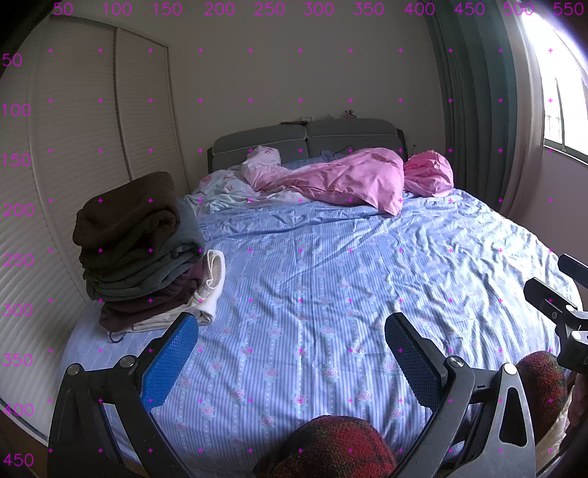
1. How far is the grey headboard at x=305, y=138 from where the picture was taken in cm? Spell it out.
one hundred eighty-six centimetres
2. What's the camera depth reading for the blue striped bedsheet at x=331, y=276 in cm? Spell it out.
fifty-three centimetres
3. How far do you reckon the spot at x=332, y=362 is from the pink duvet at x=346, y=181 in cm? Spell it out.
sixty-nine centimetres
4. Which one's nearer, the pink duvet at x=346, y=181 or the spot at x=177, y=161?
the pink duvet at x=346, y=181
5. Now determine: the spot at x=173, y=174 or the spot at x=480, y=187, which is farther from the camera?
the spot at x=173, y=174
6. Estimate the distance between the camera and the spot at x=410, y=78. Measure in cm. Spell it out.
one hundred fifty-eight centimetres
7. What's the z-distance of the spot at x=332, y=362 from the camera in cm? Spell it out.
thirty-four centimetres
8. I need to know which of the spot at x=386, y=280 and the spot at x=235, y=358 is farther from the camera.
the spot at x=386, y=280
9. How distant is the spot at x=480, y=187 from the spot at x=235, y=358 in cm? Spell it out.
two hundred twenty-one centimetres
